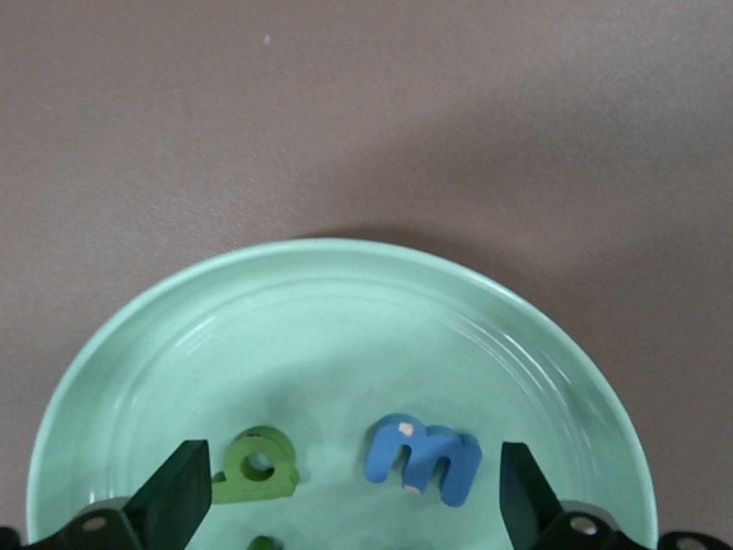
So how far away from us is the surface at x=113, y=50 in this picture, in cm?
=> 16.5
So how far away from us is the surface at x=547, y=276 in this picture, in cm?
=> 16.4
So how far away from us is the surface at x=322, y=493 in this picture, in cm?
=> 17.6
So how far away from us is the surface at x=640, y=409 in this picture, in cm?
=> 16.9
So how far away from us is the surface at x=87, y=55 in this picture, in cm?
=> 16.6
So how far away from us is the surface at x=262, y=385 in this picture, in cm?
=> 17.2
